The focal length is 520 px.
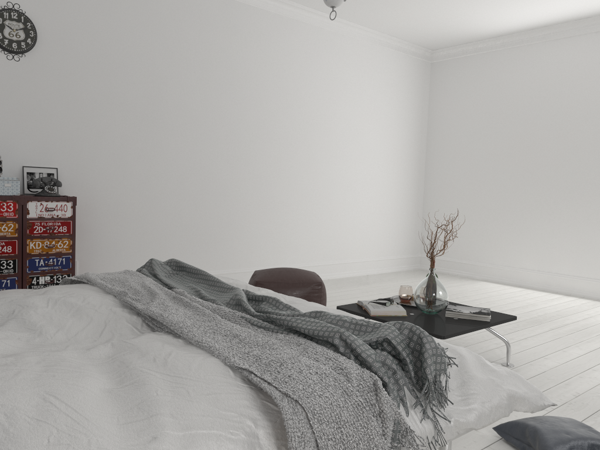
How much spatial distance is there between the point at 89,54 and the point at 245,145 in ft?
5.51

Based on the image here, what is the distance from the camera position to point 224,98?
16.8 ft

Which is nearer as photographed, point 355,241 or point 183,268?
point 183,268

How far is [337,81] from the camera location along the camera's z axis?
610cm

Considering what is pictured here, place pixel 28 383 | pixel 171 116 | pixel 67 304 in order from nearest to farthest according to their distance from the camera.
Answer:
1. pixel 28 383
2. pixel 67 304
3. pixel 171 116

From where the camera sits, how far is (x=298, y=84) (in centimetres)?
572

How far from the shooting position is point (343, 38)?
6106mm

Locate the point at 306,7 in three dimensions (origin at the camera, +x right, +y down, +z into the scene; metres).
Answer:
(0.07, -2.34, 5.60)

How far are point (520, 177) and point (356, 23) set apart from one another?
2691mm

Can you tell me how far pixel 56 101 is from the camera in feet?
13.5

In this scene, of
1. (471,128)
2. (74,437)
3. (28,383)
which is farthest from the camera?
(471,128)

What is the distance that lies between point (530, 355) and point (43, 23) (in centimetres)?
434

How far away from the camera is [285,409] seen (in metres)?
1.24

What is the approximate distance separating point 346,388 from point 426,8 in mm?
5113

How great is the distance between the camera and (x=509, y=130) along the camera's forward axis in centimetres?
638

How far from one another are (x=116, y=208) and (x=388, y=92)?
3846mm

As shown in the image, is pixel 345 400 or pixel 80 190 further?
pixel 80 190

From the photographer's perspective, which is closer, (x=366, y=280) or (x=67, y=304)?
(x=67, y=304)

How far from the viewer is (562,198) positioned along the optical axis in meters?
5.91

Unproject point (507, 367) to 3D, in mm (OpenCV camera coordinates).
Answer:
(1302, 891, 3257)

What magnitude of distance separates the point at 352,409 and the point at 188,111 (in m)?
4.05

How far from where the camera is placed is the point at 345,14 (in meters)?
5.79

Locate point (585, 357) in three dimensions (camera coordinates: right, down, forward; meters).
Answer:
(1.93, 0.90, 3.52)
